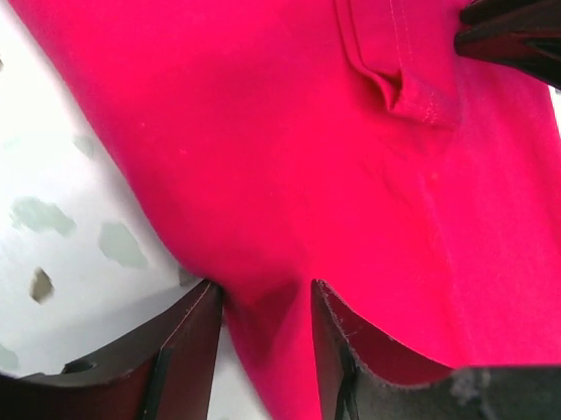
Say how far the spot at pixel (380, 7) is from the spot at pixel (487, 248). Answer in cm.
13.0 centimetres
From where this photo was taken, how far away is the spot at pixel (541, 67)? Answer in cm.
17.1 centimetres
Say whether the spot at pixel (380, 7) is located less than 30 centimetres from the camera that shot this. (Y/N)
Y
